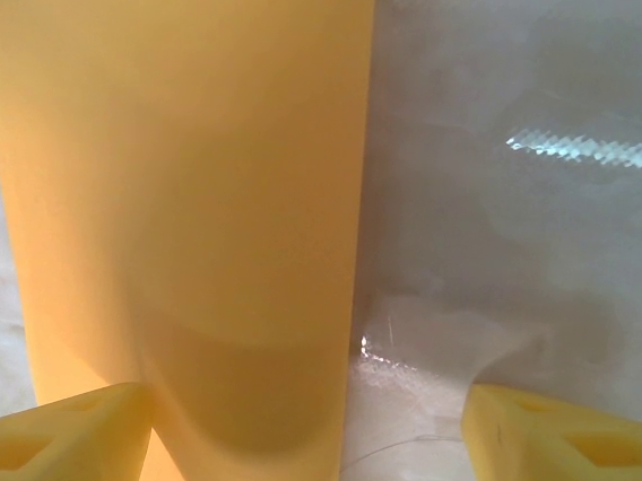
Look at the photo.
Q1. Nearer to camera: pixel (14, 248), or pixel (456, 202)?
A1. Pixel (456, 202)

Q2. Tell me the distance from the viewpoint to the orange paper at (182, 186). (Unit: cm)
A2. 8 centimetres

Q3. How far are the orange paper at (182, 186) and pixel (231, 387) from each other, in cm?
A3. 4 centimetres

Q4. Give me the depth of pixel (231, 387). (Unit: cm)
A4. 9 centimetres

Q5. Could you figure out which of pixel (447, 479) and pixel (276, 34) is farther away?
A5. Pixel (447, 479)

